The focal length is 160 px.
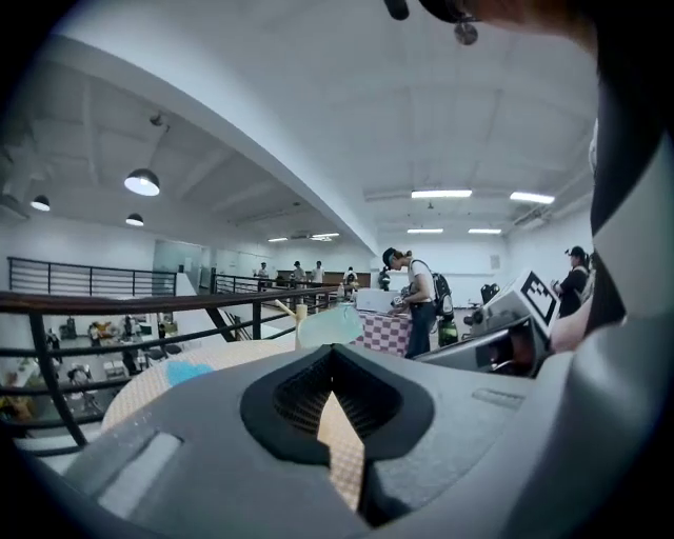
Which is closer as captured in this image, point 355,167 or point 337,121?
point 337,121

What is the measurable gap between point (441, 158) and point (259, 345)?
4.289m

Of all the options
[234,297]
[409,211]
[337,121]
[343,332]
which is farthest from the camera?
[409,211]

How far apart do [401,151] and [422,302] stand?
2.998 m

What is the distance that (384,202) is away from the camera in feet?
14.925

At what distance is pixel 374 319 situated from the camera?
163.5 cm

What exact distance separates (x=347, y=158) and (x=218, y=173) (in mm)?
3236

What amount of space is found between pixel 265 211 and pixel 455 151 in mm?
5872

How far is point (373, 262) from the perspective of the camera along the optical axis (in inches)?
252.67

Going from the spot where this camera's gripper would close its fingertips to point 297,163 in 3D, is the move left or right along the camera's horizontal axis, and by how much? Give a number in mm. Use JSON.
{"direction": "left", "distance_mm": 388}

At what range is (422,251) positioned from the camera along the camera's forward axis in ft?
19.197

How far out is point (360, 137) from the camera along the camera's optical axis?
2431mm

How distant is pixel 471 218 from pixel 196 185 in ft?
30.376

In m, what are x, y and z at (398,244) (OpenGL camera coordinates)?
(2.700, 0.894, -6.236)

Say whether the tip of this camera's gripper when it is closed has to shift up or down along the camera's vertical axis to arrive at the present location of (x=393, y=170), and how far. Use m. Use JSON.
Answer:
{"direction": "up", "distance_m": 2.318}

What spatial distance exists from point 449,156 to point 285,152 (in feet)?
10.990

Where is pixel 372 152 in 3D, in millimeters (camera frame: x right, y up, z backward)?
(803, 2337, -2791)

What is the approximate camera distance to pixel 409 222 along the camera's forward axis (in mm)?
5698

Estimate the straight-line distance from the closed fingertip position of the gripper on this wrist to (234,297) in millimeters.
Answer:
1138

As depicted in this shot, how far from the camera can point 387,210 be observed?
5041mm

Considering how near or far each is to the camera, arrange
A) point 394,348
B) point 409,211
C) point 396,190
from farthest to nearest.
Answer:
point 409,211, point 396,190, point 394,348

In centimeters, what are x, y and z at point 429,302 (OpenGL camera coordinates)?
(96.0, -36.3, -142.8)

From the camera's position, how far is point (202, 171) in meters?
3.028

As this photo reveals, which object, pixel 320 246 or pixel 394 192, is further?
pixel 320 246

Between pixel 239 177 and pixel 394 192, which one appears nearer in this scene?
pixel 239 177

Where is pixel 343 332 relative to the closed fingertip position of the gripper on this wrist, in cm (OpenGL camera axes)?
(1.0, -5.8, -14.7)

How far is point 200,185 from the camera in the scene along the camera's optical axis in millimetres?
3602
